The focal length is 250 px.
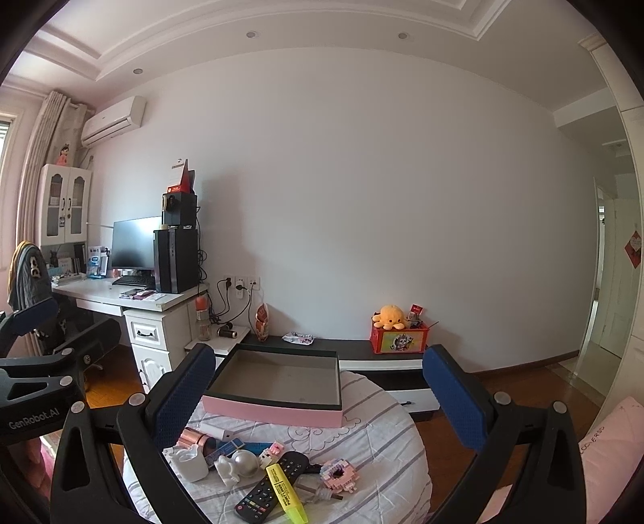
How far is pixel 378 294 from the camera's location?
1535 millimetres

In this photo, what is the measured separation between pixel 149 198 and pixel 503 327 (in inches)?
115.44

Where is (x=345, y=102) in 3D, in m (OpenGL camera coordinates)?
(0.190, 1.166, -1.367)

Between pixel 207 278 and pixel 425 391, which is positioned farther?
pixel 207 278

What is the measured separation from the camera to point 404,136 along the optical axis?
4.548ft

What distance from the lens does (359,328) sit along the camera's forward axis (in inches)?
61.77

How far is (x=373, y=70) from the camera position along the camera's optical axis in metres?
1.31

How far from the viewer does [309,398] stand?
503mm

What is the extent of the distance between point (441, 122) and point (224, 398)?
1936 mm

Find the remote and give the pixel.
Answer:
(270,490)

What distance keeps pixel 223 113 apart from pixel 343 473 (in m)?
1.97

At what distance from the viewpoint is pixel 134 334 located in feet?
3.49

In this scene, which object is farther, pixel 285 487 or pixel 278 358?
pixel 278 358

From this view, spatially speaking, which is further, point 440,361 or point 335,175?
point 335,175

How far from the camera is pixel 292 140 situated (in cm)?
142.1

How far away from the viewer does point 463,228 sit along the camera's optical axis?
1.45 meters

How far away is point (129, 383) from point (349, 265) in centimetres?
180.7

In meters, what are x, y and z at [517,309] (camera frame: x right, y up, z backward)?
(1.613, -0.272, -1.509)
